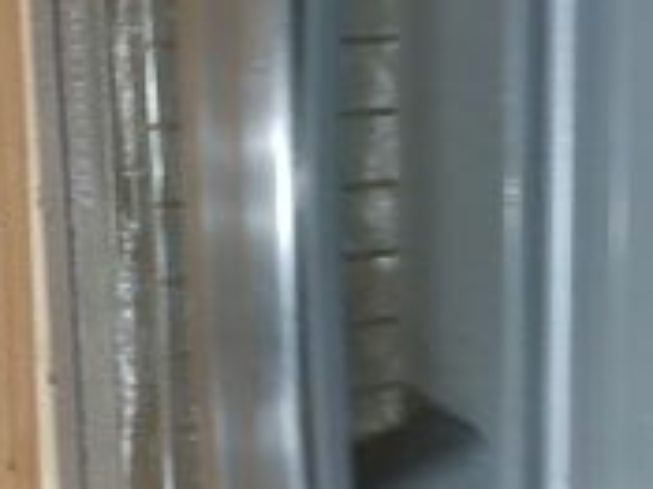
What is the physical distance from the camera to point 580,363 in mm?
179

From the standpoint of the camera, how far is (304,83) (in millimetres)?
132

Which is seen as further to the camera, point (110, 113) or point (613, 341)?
point (110, 113)

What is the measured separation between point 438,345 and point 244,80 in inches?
2.61

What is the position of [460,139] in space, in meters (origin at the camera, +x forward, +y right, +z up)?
(0.174, 0.021, 0.016)

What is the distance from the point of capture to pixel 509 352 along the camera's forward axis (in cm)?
17.9

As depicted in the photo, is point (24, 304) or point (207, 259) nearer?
point (207, 259)

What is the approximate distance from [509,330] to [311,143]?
0.060 meters

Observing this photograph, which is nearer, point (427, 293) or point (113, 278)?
point (427, 293)

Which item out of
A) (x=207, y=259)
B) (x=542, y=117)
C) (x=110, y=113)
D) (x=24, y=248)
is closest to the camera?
(x=207, y=259)

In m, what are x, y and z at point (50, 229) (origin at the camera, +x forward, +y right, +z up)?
(0.313, -0.074, 0.004)

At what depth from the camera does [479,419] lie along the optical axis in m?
0.180

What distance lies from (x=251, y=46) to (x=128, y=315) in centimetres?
18.8

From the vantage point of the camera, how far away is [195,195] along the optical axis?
0.142 meters

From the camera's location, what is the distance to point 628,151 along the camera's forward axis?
172mm

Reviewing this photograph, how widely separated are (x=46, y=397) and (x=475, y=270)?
18.9 cm

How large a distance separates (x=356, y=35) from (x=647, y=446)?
3.18 inches

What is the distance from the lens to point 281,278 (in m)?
0.137

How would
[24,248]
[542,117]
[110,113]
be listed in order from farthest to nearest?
[24,248]
[110,113]
[542,117]

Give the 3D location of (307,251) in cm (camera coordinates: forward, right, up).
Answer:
(13.6, -0.2, -0.1)

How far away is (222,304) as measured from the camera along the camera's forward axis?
0.142 m

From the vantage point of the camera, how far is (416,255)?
0.182 m

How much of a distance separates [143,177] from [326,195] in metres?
0.166
